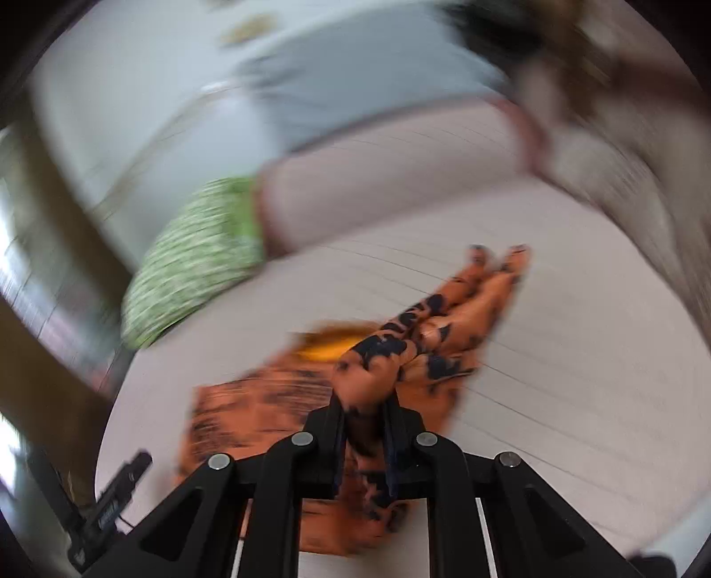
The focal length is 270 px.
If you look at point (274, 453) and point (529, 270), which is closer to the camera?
point (274, 453)

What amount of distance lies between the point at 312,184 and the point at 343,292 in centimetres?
31.8

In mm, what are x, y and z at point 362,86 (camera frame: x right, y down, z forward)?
(3, -573, 519)

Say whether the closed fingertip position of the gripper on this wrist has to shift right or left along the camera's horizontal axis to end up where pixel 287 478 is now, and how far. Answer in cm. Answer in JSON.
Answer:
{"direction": "left", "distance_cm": 2.0}

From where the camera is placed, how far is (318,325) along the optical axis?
0.413 meters

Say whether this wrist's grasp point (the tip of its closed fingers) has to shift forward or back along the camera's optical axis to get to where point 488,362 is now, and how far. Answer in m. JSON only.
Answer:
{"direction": "forward", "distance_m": 0.136}

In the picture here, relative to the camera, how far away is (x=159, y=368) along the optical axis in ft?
1.757

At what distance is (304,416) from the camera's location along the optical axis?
273 millimetres

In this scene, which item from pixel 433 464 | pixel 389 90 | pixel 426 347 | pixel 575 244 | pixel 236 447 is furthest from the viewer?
pixel 389 90

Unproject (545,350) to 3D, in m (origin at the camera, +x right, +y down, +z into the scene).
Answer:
(0.197, 0.040, 0.243)

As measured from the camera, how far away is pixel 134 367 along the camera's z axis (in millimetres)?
621

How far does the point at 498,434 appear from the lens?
210 mm

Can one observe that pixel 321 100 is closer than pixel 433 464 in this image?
No

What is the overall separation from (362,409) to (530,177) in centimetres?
67.1

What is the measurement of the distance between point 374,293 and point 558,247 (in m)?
0.300

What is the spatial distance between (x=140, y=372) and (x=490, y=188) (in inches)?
40.46

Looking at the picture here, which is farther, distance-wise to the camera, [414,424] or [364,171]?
[364,171]

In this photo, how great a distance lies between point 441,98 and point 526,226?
41.7 cm

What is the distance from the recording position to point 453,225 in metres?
0.474

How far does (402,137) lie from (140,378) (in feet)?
2.982

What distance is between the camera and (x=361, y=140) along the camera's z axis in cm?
56.1

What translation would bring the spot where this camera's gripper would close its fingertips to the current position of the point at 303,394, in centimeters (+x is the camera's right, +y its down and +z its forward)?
(-6.7, 5.5, 16.6)

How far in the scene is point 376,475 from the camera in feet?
0.326

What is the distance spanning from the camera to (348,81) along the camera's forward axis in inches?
20.24

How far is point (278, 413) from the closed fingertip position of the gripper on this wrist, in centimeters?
20.0

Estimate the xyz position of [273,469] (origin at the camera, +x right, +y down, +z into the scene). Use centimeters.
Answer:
(-2.3, 4.2, 6.2)

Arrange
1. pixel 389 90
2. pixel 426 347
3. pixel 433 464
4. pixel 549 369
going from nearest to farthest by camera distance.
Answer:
pixel 433 464, pixel 426 347, pixel 549 369, pixel 389 90
